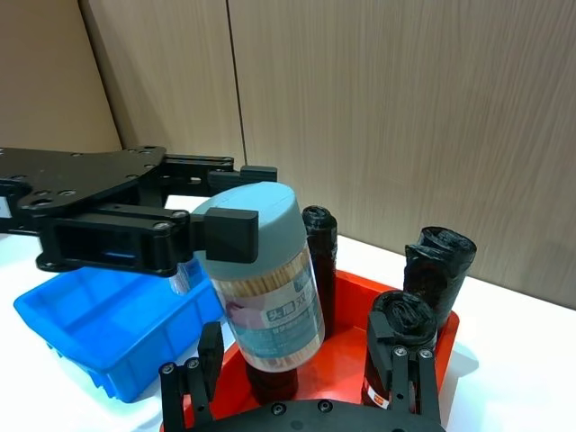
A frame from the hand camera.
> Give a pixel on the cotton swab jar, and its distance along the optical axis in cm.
[271, 298], 15.4 cm
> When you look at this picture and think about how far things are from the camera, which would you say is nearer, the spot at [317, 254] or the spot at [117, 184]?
the spot at [117, 184]
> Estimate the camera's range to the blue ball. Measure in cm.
I don't see any blue ball in this image.
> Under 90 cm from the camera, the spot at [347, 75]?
yes
